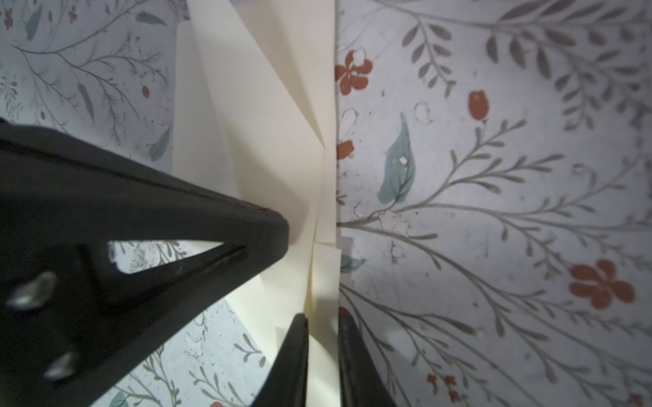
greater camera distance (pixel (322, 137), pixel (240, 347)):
pixel (240, 347)
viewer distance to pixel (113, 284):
8 cm
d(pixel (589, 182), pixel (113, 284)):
16 cm
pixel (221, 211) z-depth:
7 cm
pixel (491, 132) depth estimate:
8 cm
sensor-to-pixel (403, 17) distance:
9 cm
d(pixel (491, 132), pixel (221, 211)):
9 cm
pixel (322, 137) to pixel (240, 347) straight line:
11 cm
